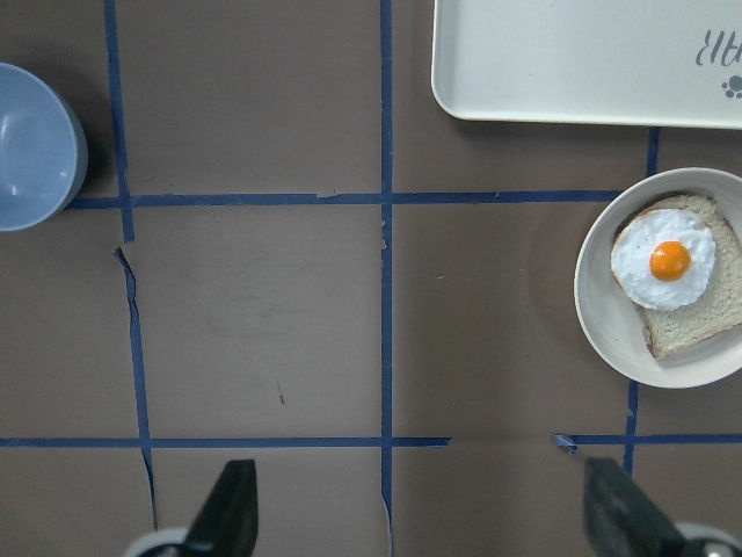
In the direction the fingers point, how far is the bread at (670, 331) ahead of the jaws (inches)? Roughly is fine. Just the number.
13
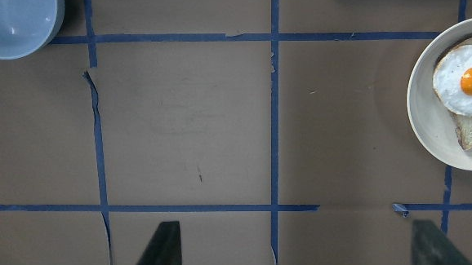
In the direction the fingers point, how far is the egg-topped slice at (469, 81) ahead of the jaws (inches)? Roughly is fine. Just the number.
12
